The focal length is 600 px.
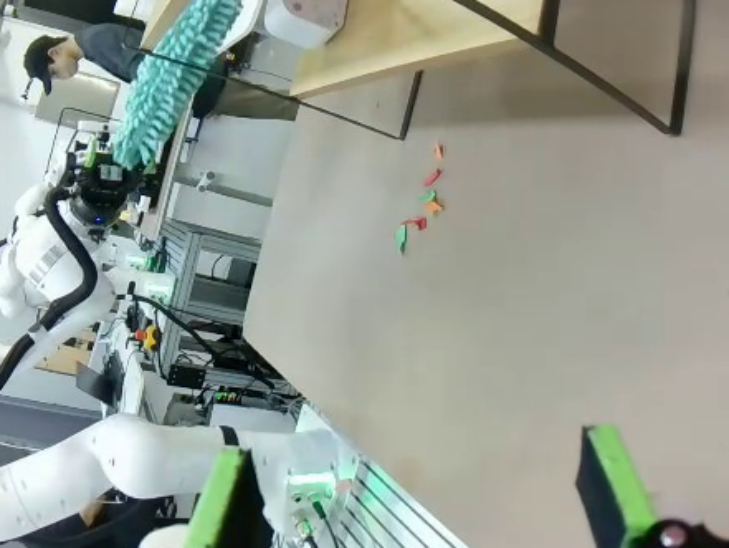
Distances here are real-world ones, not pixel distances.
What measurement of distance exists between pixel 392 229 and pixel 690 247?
383mm

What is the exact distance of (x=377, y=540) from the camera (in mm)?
829

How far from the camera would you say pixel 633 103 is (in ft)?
1.239

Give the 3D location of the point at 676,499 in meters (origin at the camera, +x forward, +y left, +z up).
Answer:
(0.347, -0.210, -0.148)

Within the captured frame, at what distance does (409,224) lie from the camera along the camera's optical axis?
2.237ft

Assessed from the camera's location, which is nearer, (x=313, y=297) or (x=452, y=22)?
(x=452, y=22)

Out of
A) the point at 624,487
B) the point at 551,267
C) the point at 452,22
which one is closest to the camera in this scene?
the point at 624,487

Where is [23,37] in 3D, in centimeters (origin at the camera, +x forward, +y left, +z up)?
(450.8, 301.6, 213.7)

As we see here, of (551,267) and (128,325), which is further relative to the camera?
(128,325)

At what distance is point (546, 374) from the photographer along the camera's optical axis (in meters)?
0.471

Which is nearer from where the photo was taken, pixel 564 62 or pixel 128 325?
pixel 564 62

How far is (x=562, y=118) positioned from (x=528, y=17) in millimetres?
194

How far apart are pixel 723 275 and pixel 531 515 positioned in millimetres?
240

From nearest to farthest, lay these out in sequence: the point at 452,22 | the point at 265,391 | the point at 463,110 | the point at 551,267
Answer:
1. the point at 452,22
2. the point at 551,267
3. the point at 463,110
4. the point at 265,391

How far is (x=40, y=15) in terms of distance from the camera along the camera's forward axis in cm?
440.1

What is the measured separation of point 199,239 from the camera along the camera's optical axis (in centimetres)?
223.0

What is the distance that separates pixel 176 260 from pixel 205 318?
25.7 centimetres

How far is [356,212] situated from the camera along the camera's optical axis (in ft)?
2.594

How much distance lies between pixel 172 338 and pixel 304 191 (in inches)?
56.19

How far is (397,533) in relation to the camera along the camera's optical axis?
0.795m

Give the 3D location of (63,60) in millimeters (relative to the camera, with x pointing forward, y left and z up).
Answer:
(2222, 1261, 910)

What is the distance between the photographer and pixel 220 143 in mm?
3660

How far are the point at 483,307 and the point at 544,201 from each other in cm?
11.4
